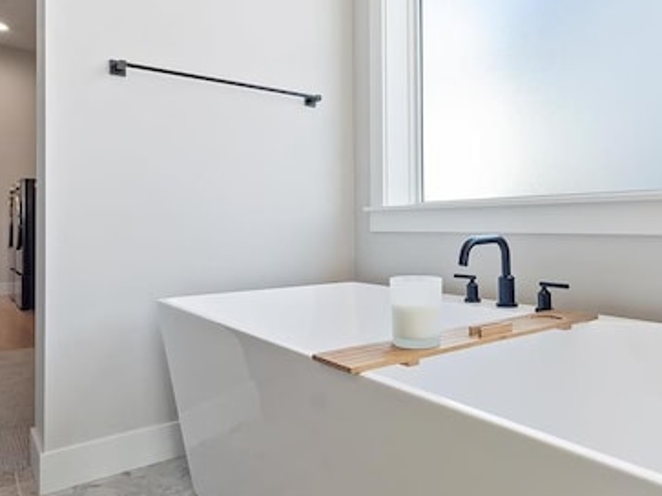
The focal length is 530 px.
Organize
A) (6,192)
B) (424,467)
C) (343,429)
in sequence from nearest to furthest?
(424,467)
(343,429)
(6,192)

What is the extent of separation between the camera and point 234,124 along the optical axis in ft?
6.66

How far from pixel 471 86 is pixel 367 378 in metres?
1.50

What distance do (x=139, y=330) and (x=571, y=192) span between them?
1.49 metres

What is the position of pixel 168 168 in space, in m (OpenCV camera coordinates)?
(-0.55, -0.28, 1.89)

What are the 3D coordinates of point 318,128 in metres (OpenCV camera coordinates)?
(-0.05, -0.51, 2.24)

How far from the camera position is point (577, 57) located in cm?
162

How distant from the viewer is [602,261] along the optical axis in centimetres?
139

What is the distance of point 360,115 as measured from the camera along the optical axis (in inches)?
90.7

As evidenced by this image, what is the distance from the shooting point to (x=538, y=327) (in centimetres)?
118

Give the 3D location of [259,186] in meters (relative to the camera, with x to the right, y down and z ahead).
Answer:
(-0.27, -0.24, 2.10)

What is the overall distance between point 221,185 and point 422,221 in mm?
758

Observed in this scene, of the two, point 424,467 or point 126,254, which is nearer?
point 424,467

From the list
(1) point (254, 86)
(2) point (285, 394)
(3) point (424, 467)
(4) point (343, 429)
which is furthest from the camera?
(1) point (254, 86)

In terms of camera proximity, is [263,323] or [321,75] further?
[321,75]

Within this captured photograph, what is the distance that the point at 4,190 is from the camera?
598cm

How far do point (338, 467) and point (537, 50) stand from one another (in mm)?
1505

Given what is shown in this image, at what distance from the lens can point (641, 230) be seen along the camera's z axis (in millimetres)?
1282

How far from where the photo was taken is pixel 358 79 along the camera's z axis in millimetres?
2300

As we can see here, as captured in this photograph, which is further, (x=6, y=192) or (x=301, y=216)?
(x=6, y=192)

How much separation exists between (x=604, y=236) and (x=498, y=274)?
15.1 inches

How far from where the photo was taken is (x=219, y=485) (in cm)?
149

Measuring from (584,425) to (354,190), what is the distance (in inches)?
56.7
